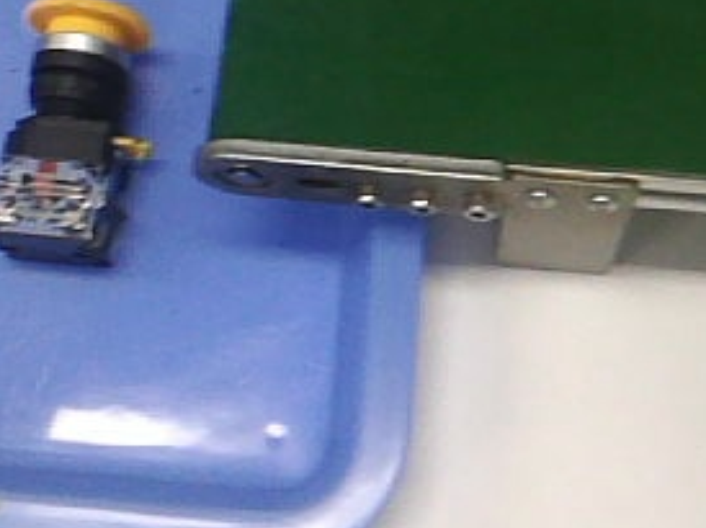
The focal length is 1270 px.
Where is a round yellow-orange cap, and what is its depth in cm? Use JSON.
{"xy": [60, 11], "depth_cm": 37.5}
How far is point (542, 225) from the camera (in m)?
0.34
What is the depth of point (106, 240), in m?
0.37
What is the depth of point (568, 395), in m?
0.36
